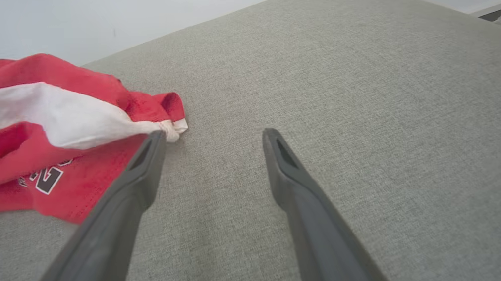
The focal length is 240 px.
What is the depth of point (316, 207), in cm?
7.1
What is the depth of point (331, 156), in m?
0.165
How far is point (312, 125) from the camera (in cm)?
18.4
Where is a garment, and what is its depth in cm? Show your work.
Position in the image: (27, 127)
Opposite edges: (45, 214), (46, 54)
Size in pixels = sqrt((46 - 45)^2 + (214 - 54)^2) = 160 px
Physical size: about 12.0 cm
Depth = focal length * physical size / size in pixels = 240 * 12.0 / 160 = 18.0 cm
